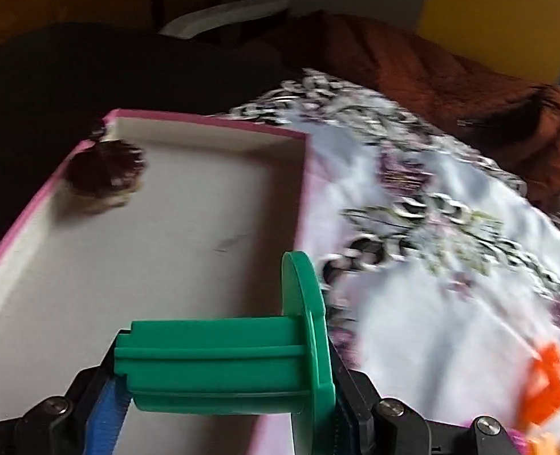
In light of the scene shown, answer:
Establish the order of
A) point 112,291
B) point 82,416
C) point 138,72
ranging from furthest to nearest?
point 138,72, point 112,291, point 82,416

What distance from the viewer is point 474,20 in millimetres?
635

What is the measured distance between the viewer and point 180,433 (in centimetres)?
15.2

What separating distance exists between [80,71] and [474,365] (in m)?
0.570

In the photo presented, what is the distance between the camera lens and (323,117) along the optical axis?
1.208 feet

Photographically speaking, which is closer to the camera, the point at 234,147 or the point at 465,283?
the point at 465,283

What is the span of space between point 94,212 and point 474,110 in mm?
597

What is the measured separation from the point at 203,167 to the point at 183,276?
0.110m

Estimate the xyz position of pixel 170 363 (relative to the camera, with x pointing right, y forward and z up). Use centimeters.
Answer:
(-2.9, 8.7, -3.7)

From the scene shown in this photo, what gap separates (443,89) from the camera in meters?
0.578

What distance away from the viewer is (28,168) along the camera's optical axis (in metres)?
0.269

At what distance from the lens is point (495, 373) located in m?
0.208

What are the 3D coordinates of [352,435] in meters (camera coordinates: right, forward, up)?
(0.019, 0.070, -0.047)

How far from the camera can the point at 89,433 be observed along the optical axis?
61 mm

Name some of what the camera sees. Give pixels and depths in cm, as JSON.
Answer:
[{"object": "green spool", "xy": [224, 360], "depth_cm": 8.8}, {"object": "pink tray", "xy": [28, 218], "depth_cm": 19.9}]

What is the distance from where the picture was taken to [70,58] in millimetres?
447

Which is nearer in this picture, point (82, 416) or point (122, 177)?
point (82, 416)
